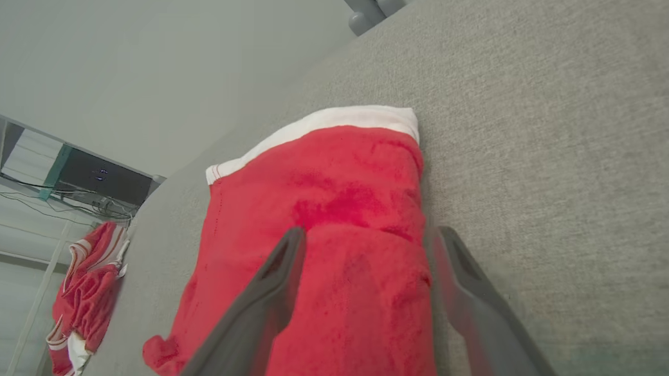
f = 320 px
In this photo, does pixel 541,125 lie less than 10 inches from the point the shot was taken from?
yes

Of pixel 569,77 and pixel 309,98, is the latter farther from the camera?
yes

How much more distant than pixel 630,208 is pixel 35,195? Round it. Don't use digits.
sixty-nine inches

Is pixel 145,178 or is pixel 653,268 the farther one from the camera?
pixel 145,178

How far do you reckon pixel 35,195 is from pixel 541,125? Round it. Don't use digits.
ninety-six inches

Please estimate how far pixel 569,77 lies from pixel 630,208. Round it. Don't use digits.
three inches

